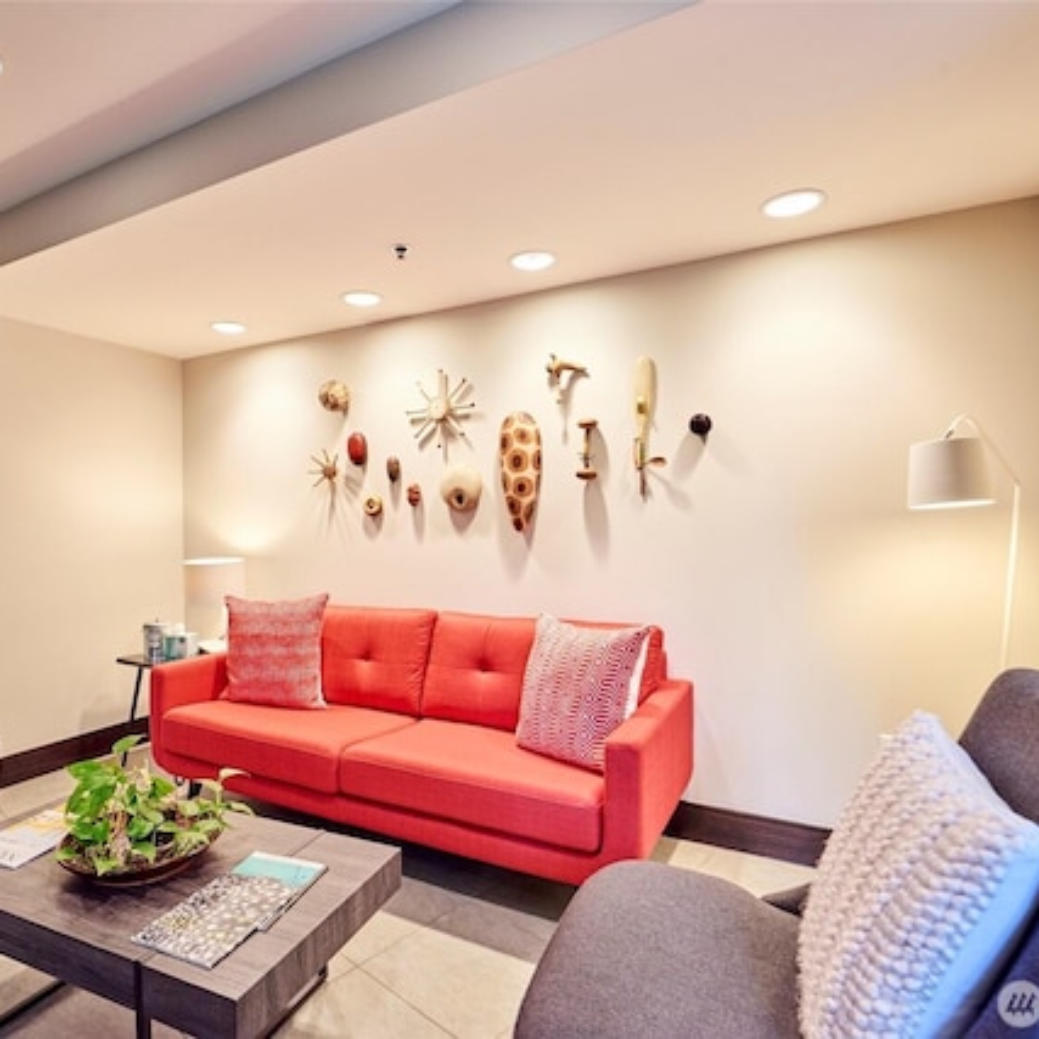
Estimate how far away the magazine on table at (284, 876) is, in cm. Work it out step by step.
Edges: (258, 928), (324, 864)
True span ≈ 21.2 cm
Span in the image = sqrt((324 - 258)^2 + (928 - 864)^2) = 92 px
Focal length ≈ 690 px
Distance = focal length * true span / span in the image = 690 * 21.2 / 92 = 159.0 cm
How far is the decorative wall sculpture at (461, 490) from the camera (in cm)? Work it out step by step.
Edges: (461, 466), (461, 515)
True span ≈ 22.8 cm
Span in the image = 515 - 466 = 49 px
Distance = focal length * true span / span in the image = 690 * 22.8 / 49 = 321.1 cm
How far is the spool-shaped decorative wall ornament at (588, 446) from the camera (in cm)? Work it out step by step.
Edges: (587, 418), (587, 481)
True span ≈ 26.6 cm
Span in the image = 481 - 418 = 63 px
Distance = focal length * true span / span in the image = 690 * 26.6 / 63 = 291.3 cm
